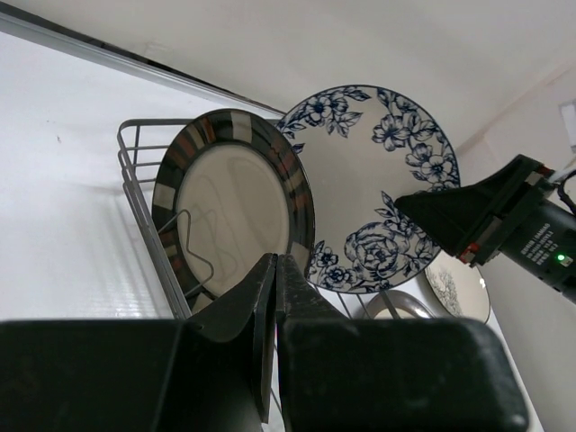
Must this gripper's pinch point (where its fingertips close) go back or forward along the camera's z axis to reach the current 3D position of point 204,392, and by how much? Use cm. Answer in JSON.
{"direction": "back", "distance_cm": 9.9}

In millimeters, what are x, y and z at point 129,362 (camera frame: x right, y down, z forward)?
(-15, 13, 32)

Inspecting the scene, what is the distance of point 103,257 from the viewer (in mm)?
383

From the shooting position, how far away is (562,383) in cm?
71.8

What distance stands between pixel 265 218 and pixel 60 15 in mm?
454

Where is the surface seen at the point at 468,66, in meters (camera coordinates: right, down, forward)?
(0.363, -0.317, 0.712)

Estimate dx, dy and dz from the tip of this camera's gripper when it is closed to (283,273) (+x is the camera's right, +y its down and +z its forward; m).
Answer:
(0.004, 0.001, -0.034)

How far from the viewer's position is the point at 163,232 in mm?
394

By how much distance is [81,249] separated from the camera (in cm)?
37.5

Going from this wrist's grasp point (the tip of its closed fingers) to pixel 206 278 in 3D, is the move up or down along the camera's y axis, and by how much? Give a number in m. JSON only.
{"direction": "down", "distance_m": 0.044}

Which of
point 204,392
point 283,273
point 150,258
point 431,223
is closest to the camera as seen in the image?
point 204,392

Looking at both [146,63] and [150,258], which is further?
[146,63]

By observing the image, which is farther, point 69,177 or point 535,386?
point 535,386

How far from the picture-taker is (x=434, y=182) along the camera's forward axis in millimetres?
335

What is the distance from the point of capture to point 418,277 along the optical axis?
696mm

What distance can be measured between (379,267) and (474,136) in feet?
2.43

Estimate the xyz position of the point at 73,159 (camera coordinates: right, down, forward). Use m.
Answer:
(-0.261, -0.074, 0.419)

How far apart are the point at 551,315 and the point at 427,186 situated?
63.6 centimetres

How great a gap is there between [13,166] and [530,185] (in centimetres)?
50.0

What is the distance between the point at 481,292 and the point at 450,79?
0.47 meters

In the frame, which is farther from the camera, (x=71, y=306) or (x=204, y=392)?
(x=71, y=306)

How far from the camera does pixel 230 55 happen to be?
596 mm

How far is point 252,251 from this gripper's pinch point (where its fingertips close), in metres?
0.18

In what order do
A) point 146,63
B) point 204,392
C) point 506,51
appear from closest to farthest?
1. point 204,392
2. point 146,63
3. point 506,51

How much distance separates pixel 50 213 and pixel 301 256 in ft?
0.93

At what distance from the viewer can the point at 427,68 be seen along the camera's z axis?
700 millimetres

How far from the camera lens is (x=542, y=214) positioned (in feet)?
0.89
